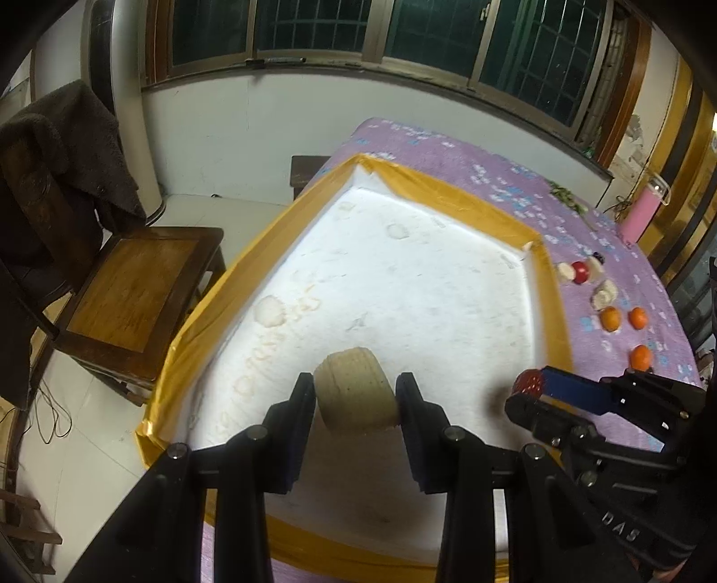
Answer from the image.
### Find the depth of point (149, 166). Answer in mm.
About 1143 millimetres.

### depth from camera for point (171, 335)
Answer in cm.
About 45.0 centimetres.

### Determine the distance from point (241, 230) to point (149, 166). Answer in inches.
About 31.3 inches.

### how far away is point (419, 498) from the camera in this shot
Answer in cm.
About 12.2 centimetres.

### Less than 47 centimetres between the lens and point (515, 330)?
Yes.

